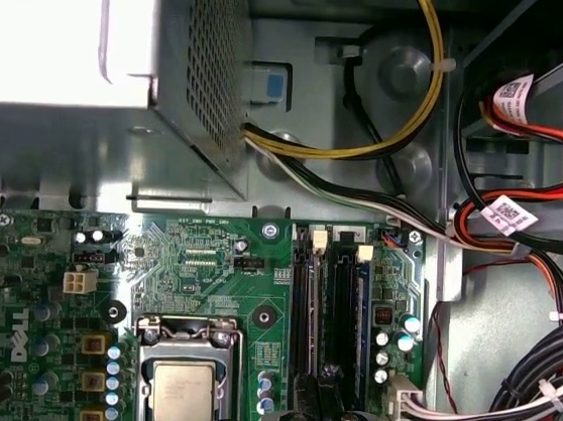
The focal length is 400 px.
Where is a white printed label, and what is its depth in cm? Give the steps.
Position in the image: (504, 214)
Edge pixels: (494, 203), (523, 229)
Size in the image = √((523 − 494)² + (229 − 203)²) = 39 px
Physical size ≈ 1.3 cm
Distance = focal length × physical size ÷ size in the image = 400 × 1.3 ÷ 39 = 13.3 cm
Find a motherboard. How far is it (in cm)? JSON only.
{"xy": [127, 330], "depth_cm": 19.7}
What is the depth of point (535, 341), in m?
0.220
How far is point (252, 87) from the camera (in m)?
0.212
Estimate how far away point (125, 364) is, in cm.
19.6
